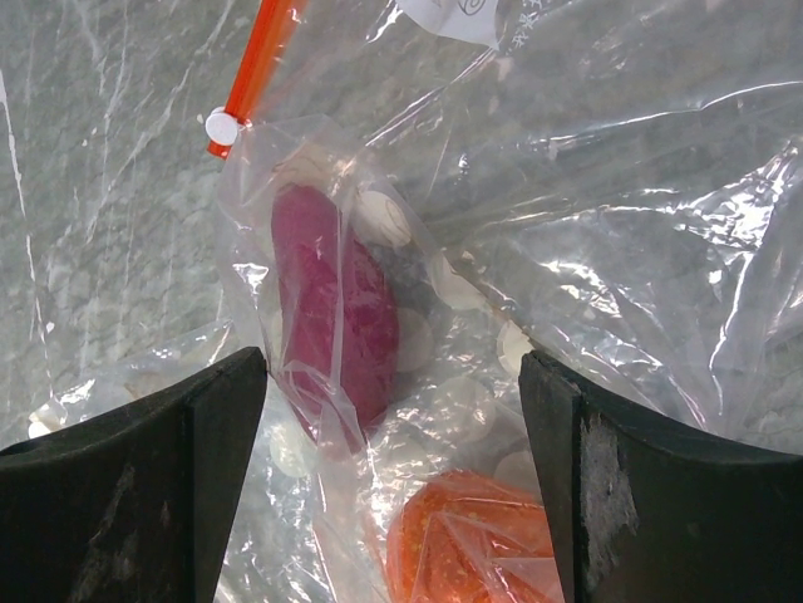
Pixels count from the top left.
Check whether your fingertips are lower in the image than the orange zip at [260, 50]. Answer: yes
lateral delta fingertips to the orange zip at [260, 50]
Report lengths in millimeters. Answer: 60mm to the left
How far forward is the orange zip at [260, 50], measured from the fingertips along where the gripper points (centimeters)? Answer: 12.6cm
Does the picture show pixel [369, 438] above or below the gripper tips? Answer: below
